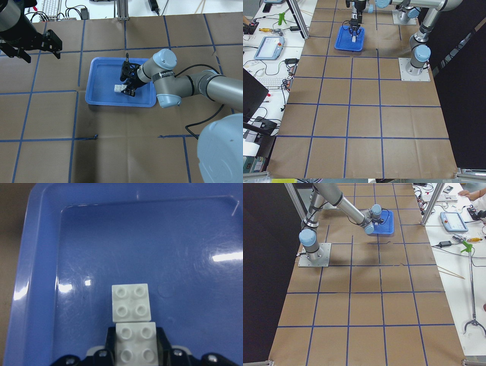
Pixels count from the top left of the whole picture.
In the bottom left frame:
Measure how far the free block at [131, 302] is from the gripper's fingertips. 35 millimeters.
